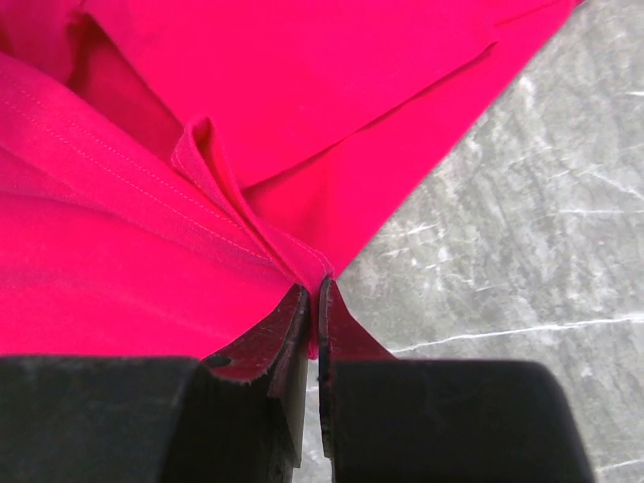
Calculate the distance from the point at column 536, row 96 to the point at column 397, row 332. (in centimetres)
16.8 centimetres

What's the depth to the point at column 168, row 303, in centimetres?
21.9 centimetres

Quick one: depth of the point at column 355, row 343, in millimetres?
86 millimetres

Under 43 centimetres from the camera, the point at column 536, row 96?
yes

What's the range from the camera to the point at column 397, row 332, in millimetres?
250 millimetres

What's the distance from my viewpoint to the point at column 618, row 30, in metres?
0.237 metres

